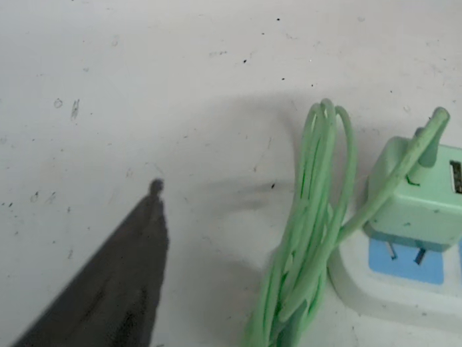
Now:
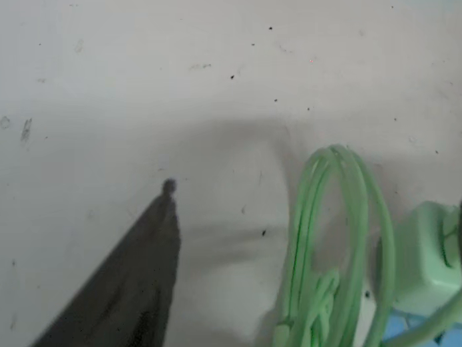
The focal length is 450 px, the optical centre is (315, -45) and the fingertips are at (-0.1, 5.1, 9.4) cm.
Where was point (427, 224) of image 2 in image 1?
[393, 153]
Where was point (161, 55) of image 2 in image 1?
[183, 46]
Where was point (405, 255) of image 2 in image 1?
[378, 181]
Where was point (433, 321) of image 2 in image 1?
[414, 245]
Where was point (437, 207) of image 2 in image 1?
[403, 140]
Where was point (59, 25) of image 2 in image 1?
[98, 26]
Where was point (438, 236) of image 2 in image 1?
[402, 161]
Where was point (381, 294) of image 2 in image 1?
[364, 220]
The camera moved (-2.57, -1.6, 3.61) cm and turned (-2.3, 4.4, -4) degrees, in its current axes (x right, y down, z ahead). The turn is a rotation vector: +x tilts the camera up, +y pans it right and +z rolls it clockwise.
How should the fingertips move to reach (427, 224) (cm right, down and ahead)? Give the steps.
Match in image 1: (393, 153)
Lens distortion: small
With the camera's turn undone = (393, 153) rotated by (2.3, -4.4, 4) degrees = (344, 134)
Parallax in y = 134 − 224 = -90 px
Pixels from centre = 134 − (-45) = 179 px
Depth = (focal length × move down − pixels from centre × move ahead) / parallax = (450 × (-1.6) − 179 × 3.61) / (-90) = (-720 − 646.19) / (-90) = -1366.19 / (-90) = 15.2 cm
Right of the camera ≈ 3.8 cm
Down from the camera ≈ 8.5 cm
From the fingertips = (right, down, depth) − fingertips = (3.8, 8.5, 15.2) − (-0.1, 5.1, 9.4) = (3.9, 3.4, 5.8) cm
Between the fingers? no
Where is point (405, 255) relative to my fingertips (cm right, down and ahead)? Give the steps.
Match in image 1: (378, 181)
Lens distortion: small
With the camera's turn undone = (378, 181) rotated by (2.3, -4.4, 4) degrees = (327, 160)
Parallax in y = 160 − 255 = -95 px
Pixels from centre = 160 − (-45) = 205 px
Depth = (focal length × move down − pixels from centre × move ahead) / parallax = (450 × (-1.6) − 205 × 3.61) / (-95) = (-720 − 740.05) / (-95) = -1460.05 / (-95) = 15.4 cm
Right of the camera ≈ 3.1 cm
Down from the camera ≈ 9.6 cm
From the fingertips = (right, down, depth) − fingertips = (3.1, 9.6, 15.4) − (-0.1, 5.1, 9.4) = (3.2, 4.5, 6.0) cm
Between the fingers? no
